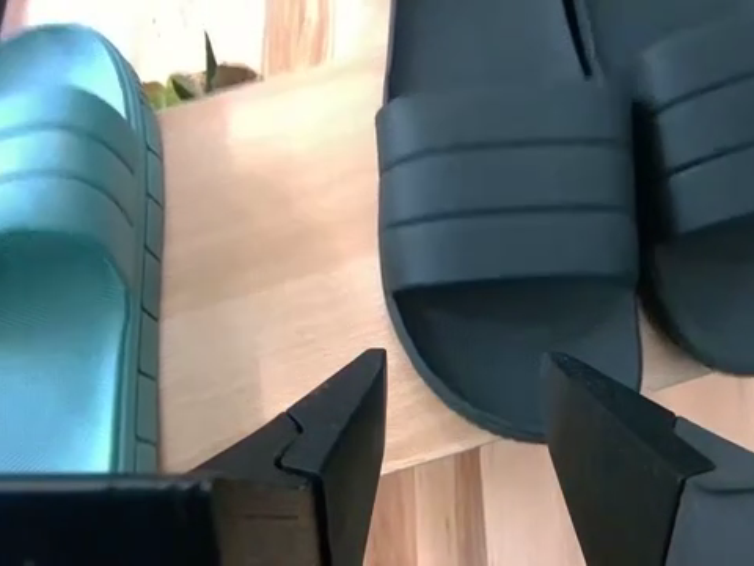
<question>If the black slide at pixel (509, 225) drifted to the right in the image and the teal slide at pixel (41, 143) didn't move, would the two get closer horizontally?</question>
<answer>no</answer>
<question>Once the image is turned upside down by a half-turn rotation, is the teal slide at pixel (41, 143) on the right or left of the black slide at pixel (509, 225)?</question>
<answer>right</answer>
